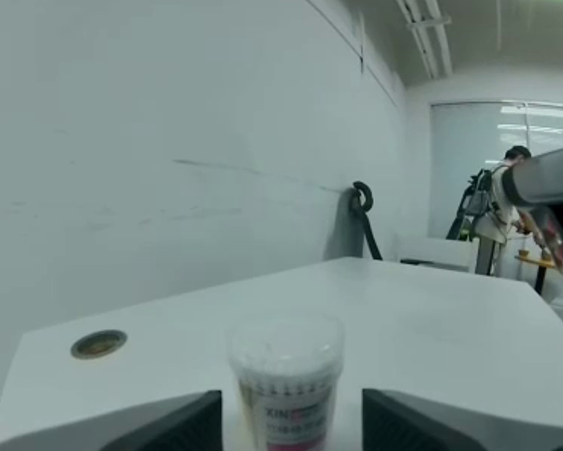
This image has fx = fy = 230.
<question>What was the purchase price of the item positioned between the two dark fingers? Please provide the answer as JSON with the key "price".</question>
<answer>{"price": "cannot be determined from the photo"}</answer>
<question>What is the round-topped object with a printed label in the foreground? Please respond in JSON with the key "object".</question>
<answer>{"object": "container with a white lid"}</answer>
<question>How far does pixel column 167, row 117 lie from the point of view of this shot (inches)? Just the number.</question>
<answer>24.0</answer>
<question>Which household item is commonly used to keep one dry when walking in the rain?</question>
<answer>An umbrella.</answer>
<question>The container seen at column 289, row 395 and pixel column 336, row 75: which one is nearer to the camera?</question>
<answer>container seen at column 289, row 395</answer>
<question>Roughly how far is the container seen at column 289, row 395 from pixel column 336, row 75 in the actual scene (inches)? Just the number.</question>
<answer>62.0</answer>
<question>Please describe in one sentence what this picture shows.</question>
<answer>A white-lidded container with a printed label stands between dark gripper fingers at a white table beside a pale wall, with a person and equipment visible in the background.</answer>
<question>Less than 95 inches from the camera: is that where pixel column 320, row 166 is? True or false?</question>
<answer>True.</answer>
